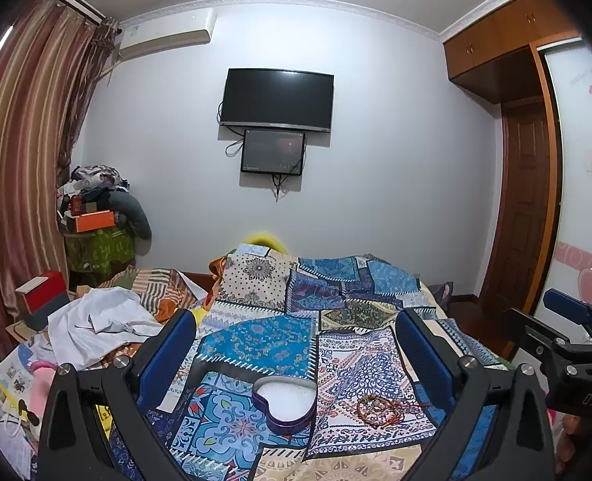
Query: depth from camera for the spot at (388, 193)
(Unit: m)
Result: approx. 1.6 metres
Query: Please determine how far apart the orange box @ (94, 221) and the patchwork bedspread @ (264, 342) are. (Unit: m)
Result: approx. 1.3 metres
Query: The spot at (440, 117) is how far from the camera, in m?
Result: approx. 1.5 metres
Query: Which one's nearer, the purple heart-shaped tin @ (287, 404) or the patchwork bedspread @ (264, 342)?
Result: the purple heart-shaped tin
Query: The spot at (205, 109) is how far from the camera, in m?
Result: approx. 1.4 metres
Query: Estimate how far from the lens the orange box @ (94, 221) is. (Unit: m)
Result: approx. 1.1 metres
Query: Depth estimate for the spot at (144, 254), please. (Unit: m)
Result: approx. 1.6 metres
